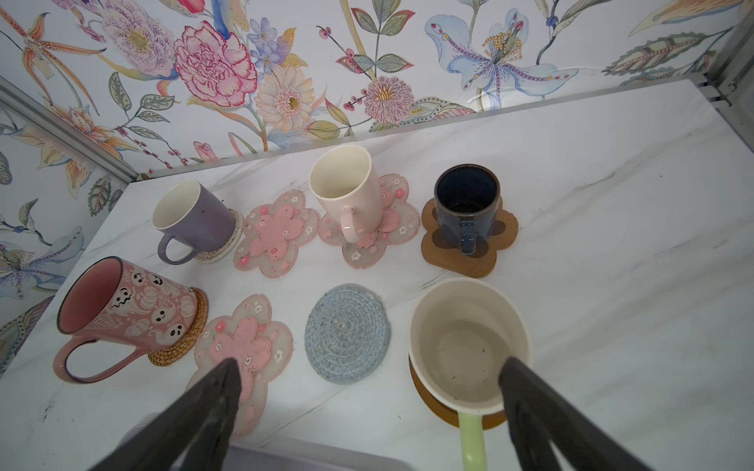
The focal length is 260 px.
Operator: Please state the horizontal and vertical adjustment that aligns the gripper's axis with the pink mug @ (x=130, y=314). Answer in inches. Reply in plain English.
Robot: To center the pink mug @ (x=130, y=314) on the tool axis, the gripper moves 11.0 inches left and 5.8 inches down.
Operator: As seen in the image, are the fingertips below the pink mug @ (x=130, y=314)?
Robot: Yes.
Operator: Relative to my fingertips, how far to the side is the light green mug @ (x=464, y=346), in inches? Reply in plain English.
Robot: To line the gripper up with the light green mug @ (x=464, y=346), it needs to move 4.0 inches right.
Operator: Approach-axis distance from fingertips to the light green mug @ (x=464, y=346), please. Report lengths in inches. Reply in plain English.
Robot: In the gripper's forward direction, the gap from the tips to the light green mug @ (x=464, y=346) measures 4.8 inches.
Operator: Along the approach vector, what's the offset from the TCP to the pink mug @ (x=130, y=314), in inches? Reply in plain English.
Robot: The gripper's remaining advance to be level with the pink mug @ (x=130, y=314) is 7.0 inches.
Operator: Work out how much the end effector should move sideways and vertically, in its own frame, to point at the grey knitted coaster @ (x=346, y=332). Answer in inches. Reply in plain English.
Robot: To line the gripper up with the grey knitted coaster @ (x=346, y=332) in its own frame, it should move 0.8 inches left and 6.5 inches down.
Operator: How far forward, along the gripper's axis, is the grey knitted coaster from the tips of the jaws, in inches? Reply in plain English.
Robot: The forward distance from the fingertips along the gripper's axis to the grey knitted coaster is 6.6 inches.
